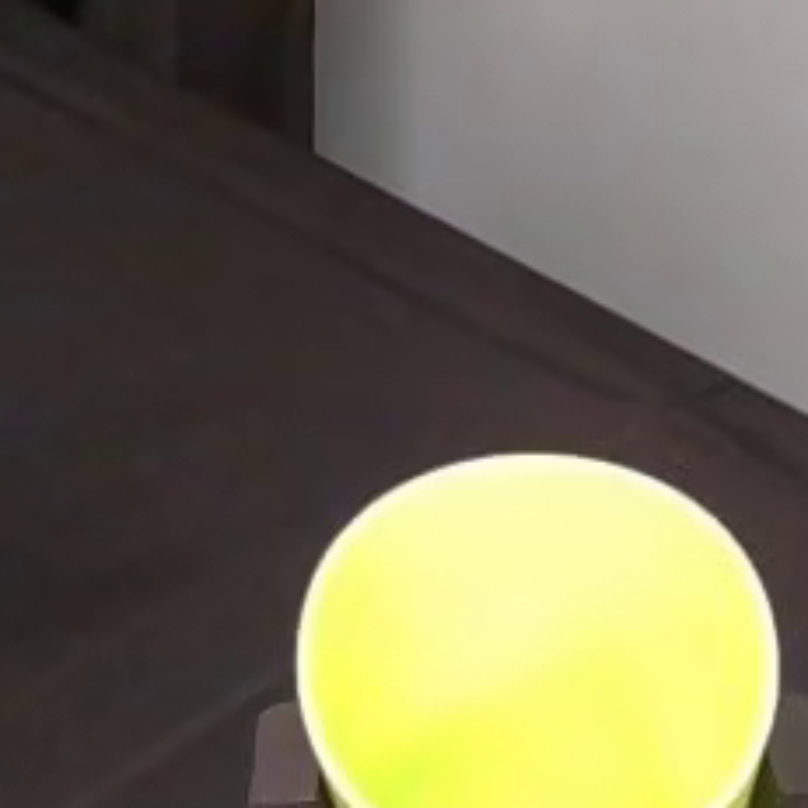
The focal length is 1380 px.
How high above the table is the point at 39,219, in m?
Measured up from the table, the point at 39,219 is at 0.000 m.
